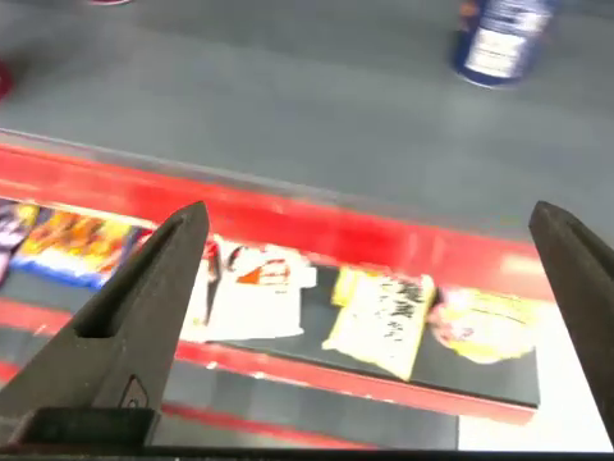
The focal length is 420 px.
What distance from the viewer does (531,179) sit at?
284 mm

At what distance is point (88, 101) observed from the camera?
0.313 metres

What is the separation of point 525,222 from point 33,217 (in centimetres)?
75.1

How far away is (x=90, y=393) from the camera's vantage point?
7.0 centimetres

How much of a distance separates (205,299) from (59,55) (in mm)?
396

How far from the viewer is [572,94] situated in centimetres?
33.7

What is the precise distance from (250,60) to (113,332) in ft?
1.001

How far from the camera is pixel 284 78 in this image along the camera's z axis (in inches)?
13.18

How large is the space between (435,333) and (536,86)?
41.3 centimetres

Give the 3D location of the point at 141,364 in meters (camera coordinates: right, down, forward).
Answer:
(-0.033, 0.027, 0.087)

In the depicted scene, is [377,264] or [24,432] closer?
[24,432]

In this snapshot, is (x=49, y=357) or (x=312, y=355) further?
(x=312, y=355)

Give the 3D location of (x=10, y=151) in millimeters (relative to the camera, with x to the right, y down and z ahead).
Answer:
(-192, -51, 288)

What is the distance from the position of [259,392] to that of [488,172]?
0.831m

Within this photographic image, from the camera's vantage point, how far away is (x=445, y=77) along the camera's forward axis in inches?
13.50

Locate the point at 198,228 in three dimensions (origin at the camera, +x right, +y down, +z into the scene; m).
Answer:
(-0.030, 0.000, 0.122)

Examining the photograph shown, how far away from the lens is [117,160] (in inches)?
11.17

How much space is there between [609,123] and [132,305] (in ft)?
1.229

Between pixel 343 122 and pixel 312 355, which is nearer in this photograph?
pixel 343 122

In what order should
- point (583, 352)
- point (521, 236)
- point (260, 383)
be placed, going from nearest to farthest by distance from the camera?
point (583, 352) → point (521, 236) → point (260, 383)

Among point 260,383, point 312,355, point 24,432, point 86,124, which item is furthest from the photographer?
point 260,383

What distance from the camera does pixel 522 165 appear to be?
29.2 cm

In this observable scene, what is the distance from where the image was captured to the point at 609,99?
33.6cm
